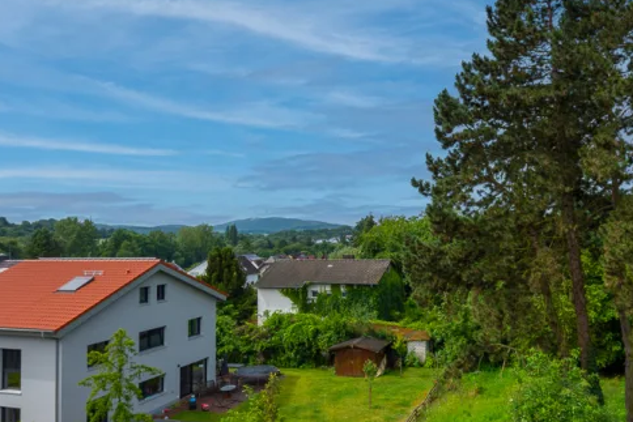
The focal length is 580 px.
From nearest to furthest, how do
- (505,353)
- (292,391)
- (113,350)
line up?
1. (113,350)
2. (505,353)
3. (292,391)

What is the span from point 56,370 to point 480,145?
1656 cm

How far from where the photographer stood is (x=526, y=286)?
64.7ft

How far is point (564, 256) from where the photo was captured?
19.1 metres

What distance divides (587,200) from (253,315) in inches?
1408

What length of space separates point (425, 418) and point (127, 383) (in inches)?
501

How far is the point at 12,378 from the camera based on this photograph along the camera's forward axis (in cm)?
2126

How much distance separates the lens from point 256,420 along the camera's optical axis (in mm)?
14282

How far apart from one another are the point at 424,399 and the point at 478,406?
2698 mm

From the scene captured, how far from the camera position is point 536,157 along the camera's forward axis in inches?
710

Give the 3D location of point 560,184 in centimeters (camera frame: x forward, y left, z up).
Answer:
(1782, -720, 79)

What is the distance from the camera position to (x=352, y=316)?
43.1 metres

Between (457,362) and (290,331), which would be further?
(290,331)

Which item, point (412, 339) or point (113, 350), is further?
point (412, 339)

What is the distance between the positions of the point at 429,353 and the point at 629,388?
69.3 feet

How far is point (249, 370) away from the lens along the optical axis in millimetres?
33245

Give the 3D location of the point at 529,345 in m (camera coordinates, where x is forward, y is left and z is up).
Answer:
(20.32, -7.11, -4.53)

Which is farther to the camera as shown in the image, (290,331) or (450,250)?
(290,331)

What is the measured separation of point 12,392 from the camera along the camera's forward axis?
20913mm

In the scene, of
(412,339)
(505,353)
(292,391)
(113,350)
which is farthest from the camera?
(412,339)

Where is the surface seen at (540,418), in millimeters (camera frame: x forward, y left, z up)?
(12937, -4753, -4436)

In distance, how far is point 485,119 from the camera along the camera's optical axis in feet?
63.5

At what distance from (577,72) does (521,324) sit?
26.7ft
